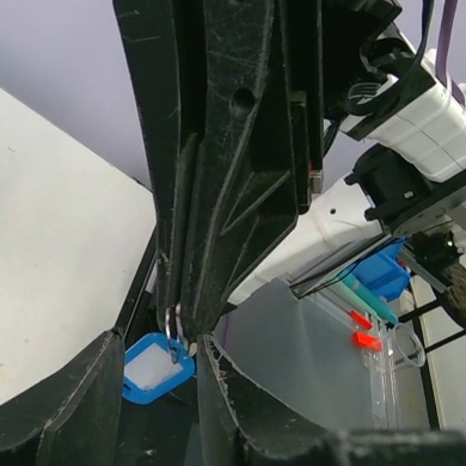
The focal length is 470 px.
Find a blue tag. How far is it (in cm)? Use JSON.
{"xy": [153, 375], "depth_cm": 17.1}
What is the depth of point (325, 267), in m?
0.878
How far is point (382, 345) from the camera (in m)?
1.004
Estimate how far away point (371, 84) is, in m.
0.261
